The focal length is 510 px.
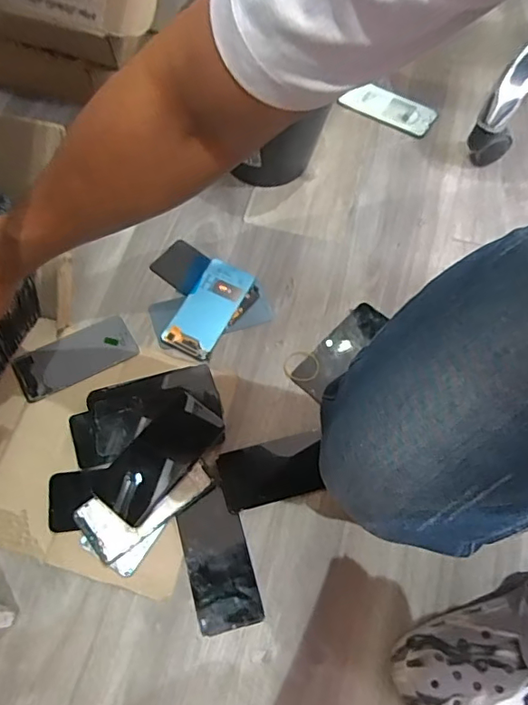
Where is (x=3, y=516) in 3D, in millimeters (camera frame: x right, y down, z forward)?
(-299, 188, 554)

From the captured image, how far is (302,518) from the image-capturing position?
593mm

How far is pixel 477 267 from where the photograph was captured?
1.258ft

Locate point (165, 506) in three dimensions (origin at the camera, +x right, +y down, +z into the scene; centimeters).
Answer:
(-11.6, 18.0, 58.1)

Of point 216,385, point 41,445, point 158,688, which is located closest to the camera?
point 158,688

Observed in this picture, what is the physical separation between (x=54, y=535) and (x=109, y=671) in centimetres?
15.3

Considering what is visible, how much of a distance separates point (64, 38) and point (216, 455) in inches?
25.95

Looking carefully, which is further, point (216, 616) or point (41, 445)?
point (41, 445)

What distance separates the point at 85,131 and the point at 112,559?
1.409 ft

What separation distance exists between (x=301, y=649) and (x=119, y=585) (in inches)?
8.08

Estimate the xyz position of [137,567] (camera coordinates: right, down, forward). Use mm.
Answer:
(-140, 238, 543)

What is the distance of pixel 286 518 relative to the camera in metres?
0.592

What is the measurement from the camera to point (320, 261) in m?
0.773

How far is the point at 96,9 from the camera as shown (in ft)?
2.444

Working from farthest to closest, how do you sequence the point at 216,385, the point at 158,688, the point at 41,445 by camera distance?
the point at 216,385, the point at 41,445, the point at 158,688

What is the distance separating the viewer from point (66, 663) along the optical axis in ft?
1.621

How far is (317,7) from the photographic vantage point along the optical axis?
0.735 feet

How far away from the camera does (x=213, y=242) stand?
0.777 m

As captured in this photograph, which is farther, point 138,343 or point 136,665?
point 138,343

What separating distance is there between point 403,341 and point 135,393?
14.45 inches

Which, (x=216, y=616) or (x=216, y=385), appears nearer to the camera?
(x=216, y=616)

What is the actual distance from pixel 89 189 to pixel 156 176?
2.18 inches

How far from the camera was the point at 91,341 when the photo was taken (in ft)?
2.212
